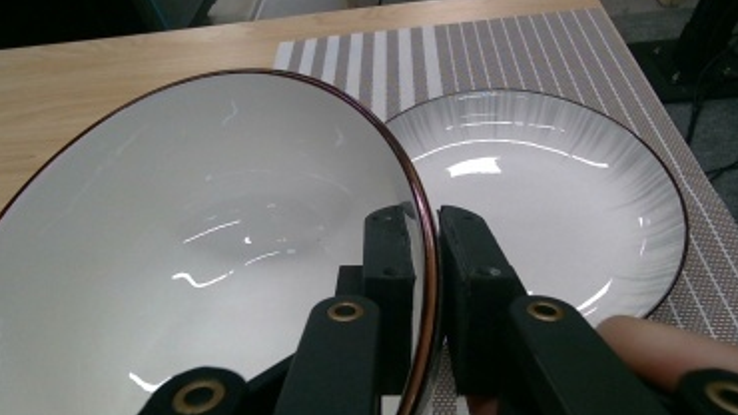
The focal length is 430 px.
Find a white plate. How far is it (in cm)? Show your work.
Position in the image: (523, 158)
Opposite edges: (447, 96), (668, 289)
Size in the image = √((668 - 447)² + (289 - 96)²) = 293 px
Physical size ≈ 17.2 cm
Distance = focal length × physical size / size in the image = 430 × 17.2 / 293 = 25.2 cm
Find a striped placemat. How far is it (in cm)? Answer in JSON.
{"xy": [555, 52], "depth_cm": 36.2}
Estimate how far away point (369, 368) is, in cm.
5.9
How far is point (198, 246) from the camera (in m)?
0.176
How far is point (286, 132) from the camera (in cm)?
16.0
